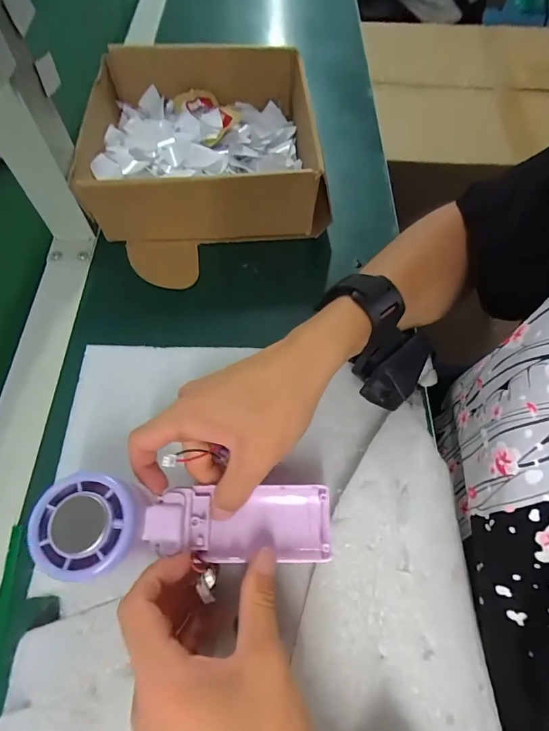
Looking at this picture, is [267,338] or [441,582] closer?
[441,582]

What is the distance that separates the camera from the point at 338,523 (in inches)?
10.04

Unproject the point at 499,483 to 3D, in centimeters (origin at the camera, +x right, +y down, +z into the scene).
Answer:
(12.6, 6.6, 21.6)

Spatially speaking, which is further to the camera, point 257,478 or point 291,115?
point 291,115

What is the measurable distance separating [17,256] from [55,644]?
112.2 cm

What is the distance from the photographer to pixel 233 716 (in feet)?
0.53

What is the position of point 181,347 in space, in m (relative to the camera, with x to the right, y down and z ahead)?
(-0.076, -0.015, 0.319)

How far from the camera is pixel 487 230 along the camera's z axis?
0.27 m

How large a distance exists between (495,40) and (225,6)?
1.659 ft

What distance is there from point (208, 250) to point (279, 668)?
1.049 feet

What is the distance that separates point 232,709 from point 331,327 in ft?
0.64

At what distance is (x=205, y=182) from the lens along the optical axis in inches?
12.43

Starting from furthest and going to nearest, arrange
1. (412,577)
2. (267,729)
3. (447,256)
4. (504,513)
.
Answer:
(447,256), (412,577), (504,513), (267,729)

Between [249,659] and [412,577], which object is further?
[412,577]

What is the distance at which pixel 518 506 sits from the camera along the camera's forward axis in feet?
0.68

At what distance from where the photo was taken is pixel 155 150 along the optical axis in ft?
1.22

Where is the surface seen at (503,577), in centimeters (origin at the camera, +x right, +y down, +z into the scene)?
(12.8, 11.9, 21.8)

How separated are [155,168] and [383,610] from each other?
0.40 m

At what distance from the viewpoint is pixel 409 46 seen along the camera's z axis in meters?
0.75

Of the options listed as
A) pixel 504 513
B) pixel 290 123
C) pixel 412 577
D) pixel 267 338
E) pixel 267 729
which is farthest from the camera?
pixel 290 123

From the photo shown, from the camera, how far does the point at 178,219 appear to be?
0.35 m

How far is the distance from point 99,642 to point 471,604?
0.747 feet

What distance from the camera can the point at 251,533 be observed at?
0.787 feet
